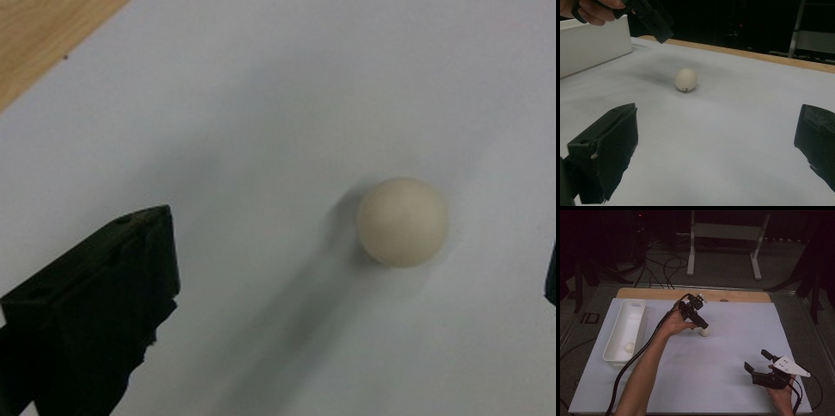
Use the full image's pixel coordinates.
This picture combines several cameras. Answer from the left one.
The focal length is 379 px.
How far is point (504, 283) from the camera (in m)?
0.184
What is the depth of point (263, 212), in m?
0.188
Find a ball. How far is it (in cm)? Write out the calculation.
Location: (402, 222)
Endpoints: (355, 222), (447, 222)
Apparent span = 447 − 355 = 92 px
Physical span ≈ 3.9 cm
Depth = focal length × physical span ÷ apparent span = 379 × 3.9 ÷ 92 = 16.1 cm
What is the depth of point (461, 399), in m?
0.173
